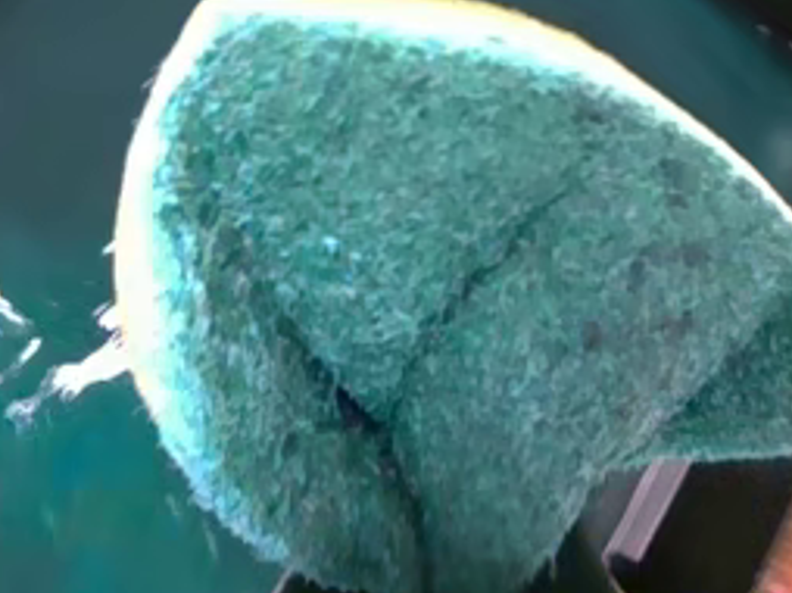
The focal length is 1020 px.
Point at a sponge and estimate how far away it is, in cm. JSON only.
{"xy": [484, 294], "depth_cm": 8.2}
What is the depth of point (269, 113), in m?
0.076
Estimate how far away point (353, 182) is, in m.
0.078
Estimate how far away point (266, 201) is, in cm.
7.7
